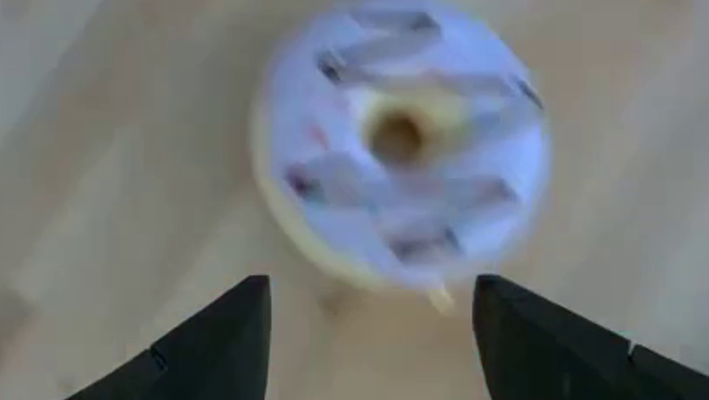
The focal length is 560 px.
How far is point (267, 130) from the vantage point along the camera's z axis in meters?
0.153

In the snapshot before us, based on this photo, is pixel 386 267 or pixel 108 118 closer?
pixel 386 267

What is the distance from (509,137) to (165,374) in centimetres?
11.6

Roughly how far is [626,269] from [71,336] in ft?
0.573

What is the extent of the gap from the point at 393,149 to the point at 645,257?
91 mm

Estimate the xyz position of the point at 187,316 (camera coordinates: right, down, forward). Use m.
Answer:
(-0.051, 0.036, 0.170)

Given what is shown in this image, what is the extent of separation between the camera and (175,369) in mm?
67

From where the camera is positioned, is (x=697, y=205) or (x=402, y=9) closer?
(x=402, y=9)

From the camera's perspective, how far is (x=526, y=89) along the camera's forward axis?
6.16 inches

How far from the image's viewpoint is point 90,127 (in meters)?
0.171

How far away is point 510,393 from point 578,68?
127 mm

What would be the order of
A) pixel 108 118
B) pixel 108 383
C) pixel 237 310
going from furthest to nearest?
pixel 108 118 → pixel 237 310 → pixel 108 383

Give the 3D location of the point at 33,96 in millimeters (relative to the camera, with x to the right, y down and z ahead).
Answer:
(-100, -32, 170)

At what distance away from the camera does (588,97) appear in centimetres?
18.6

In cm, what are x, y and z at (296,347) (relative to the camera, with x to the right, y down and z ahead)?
(-1.8, 4.5, 17.2)

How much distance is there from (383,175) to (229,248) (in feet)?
0.180

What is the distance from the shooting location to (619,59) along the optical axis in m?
0.188

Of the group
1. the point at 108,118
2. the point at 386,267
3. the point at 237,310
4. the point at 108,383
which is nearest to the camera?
the point at 108,383

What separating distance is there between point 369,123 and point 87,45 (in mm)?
93

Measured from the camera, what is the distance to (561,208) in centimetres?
18.2

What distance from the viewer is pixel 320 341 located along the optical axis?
0.568 feet

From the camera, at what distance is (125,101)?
0.567 ft
